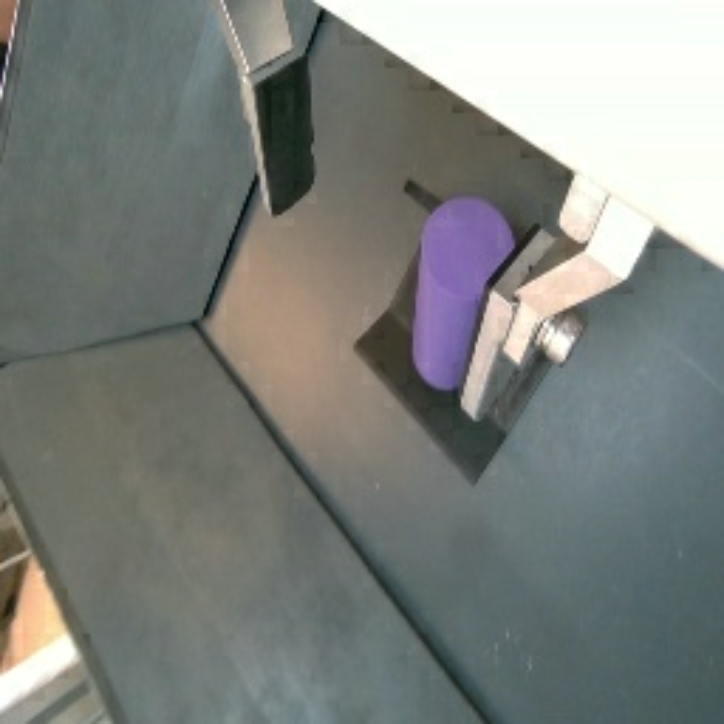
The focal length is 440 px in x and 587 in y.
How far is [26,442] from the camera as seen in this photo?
1.399 ft

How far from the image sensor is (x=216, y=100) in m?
0.392

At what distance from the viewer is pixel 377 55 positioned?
362mm

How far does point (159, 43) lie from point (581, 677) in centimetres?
50.1

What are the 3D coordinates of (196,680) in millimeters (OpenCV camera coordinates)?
(-126, 191, 350)

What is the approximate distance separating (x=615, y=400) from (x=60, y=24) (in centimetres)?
47.8

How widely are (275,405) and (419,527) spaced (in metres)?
0.165

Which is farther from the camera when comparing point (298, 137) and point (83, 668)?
point (83, 668)

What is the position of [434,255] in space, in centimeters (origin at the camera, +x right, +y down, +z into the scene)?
(4.3, -4.2, 23.6)

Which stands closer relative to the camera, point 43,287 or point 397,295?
point 397,295

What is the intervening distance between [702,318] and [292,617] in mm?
337

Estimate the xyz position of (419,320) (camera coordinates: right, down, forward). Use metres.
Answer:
(0.041, -0.019, 0.278)

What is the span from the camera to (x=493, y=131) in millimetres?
323

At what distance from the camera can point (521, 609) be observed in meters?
0.333

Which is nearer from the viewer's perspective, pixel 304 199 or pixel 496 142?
pixel 496 142

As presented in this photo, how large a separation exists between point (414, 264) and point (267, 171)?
0.216 m

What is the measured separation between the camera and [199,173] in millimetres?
414

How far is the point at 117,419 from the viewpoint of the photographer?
17.14 inches

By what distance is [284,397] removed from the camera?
1.414ft

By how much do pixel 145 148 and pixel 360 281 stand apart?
21.8 centimetres

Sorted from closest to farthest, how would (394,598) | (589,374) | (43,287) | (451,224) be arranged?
(451,224)
(589,374)
(394,598)
(43,287)

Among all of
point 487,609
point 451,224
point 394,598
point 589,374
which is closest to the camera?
point 451,224

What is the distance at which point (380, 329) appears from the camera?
0.355 m
